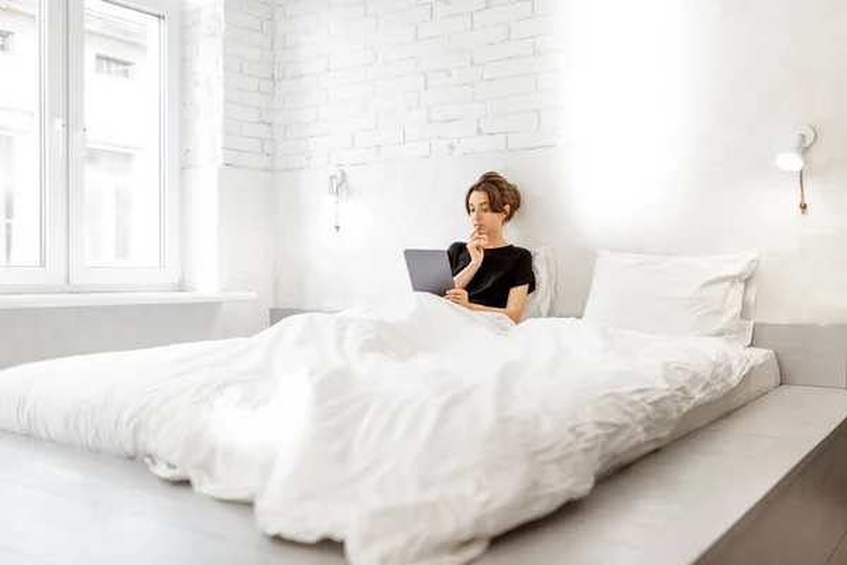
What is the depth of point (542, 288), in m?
3.500
